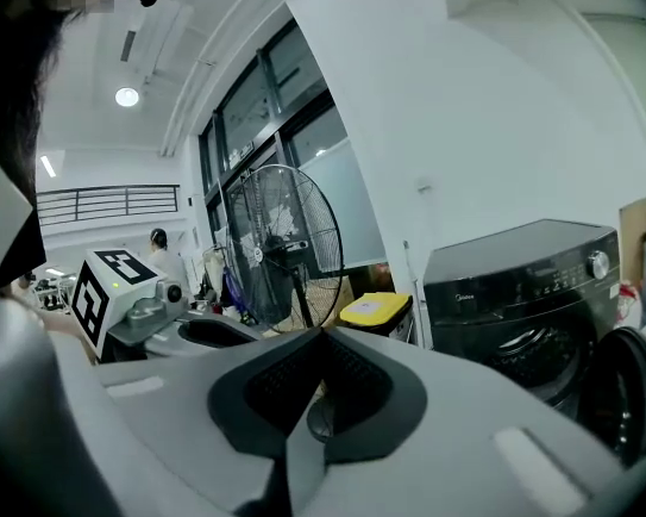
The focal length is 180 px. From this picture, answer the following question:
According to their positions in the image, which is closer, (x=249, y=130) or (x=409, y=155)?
(x=409, y=155)

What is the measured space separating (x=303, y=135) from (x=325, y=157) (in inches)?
20.63

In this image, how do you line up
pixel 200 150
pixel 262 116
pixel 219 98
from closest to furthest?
pixel 262 116 < pixel 219 98 < pixel 200 150

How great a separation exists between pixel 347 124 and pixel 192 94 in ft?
12.87

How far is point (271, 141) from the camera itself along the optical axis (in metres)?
2.02

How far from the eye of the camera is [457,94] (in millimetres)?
684

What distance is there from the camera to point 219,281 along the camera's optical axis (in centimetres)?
286.5

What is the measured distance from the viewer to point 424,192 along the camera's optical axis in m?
1.00

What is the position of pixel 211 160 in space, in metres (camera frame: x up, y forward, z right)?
(2.139, 3.295, -2.517)

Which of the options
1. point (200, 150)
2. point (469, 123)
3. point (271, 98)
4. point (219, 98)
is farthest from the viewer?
point (200, 150)

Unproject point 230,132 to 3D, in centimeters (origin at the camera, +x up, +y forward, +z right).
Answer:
(235.8, 274.0, -179.5)

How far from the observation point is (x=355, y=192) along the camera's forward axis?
1.61m

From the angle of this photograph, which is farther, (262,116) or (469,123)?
(262,116)

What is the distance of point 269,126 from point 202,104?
2.43m

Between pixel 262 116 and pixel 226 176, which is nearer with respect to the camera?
pixel 262 116

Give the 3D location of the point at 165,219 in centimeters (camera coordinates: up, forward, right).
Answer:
(85.8, 351.7, -383.5)

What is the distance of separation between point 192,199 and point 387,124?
4094 millimetres

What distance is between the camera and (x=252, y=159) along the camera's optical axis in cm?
228.9

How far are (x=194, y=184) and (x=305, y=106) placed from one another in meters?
3.21

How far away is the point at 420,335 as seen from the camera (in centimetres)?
71.5

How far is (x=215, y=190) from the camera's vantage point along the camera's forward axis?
3.07m

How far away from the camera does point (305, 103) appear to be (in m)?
1.55

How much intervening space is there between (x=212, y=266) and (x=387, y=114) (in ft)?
10.70
